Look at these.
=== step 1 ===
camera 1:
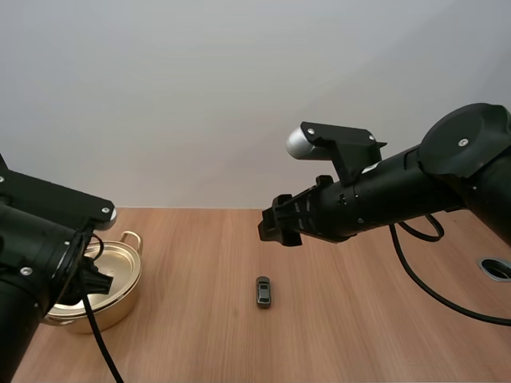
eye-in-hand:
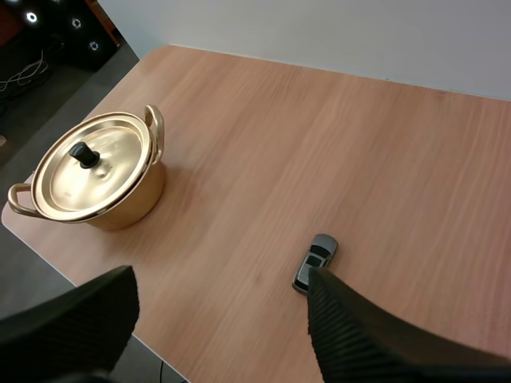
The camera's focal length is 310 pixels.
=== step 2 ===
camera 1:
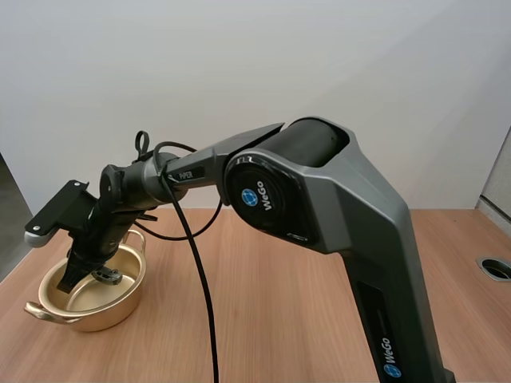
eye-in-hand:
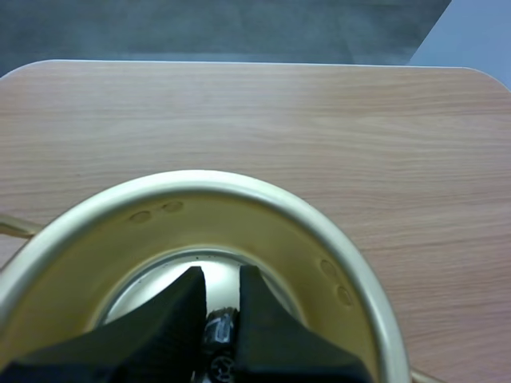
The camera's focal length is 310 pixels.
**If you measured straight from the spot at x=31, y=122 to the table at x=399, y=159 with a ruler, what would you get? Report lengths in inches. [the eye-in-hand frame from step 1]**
about 96.4 inches

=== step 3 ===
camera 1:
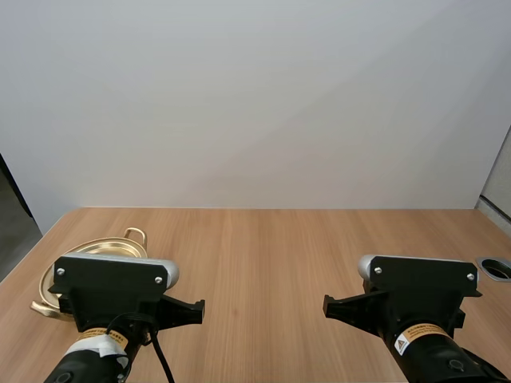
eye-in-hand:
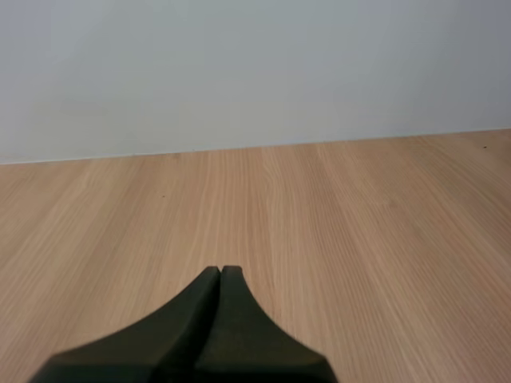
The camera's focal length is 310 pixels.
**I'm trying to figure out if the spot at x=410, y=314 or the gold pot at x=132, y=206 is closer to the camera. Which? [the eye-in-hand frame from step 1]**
the spot at x=410, y=314

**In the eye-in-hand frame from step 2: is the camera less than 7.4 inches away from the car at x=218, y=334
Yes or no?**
yes

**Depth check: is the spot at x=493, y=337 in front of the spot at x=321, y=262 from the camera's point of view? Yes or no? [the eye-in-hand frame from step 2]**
no

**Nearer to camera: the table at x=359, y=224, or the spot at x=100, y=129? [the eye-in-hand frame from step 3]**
the table at x=359, y=224

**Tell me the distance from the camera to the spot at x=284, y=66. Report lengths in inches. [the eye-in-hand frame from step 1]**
about 20.0 inches

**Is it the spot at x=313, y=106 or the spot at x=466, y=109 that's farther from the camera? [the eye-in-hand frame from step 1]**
the spot at x=313, y=106

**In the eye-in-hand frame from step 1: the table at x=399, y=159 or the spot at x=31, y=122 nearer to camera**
the table at x=399, y=159

